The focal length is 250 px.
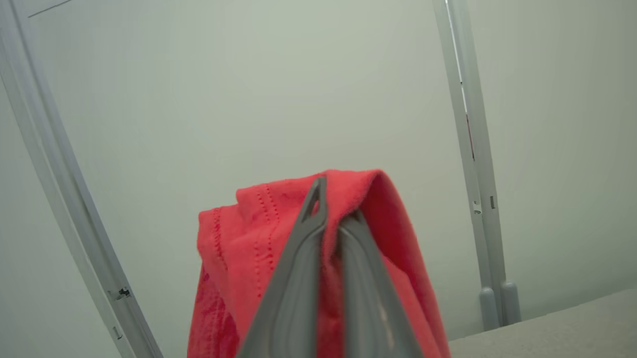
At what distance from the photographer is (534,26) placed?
0.550 m

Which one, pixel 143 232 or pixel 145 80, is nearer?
pixel 145 80

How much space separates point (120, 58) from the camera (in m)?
0.574

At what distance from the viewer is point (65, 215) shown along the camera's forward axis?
21.01 inches

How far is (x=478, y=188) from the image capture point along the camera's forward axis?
0.632 metres

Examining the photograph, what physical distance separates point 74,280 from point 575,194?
1.200 meters

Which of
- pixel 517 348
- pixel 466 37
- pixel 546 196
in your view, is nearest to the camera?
pixel 517 348

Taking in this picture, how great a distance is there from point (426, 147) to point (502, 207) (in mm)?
259

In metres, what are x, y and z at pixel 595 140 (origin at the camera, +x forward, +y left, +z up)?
(0.593, -0.696, 0.097)

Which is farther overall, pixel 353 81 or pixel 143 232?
pixel 143 232

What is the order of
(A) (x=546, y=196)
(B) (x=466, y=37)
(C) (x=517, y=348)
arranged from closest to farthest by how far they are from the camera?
1. (C) (x=517, y=348)
2. (B) (x=466, y=37)
3. (A) (x=546, y=196)

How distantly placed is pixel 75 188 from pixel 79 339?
1.153 feet

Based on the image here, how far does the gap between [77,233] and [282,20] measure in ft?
2.357

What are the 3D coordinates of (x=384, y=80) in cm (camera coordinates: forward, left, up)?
(58.5, -15.8, 23.3)

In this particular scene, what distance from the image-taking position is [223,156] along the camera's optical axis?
0.621 meters

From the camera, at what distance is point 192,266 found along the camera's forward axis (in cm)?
68.0

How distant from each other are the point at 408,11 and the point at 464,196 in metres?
0.469

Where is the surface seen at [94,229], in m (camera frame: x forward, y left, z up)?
(0.630, 0.583, -0.132)

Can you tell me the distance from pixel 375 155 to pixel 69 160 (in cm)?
77.4

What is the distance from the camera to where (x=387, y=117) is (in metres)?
0.601

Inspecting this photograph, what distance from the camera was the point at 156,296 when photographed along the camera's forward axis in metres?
0.699

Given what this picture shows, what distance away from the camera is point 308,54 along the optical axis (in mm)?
575

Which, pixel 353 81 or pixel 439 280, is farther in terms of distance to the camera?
pixel 439 280
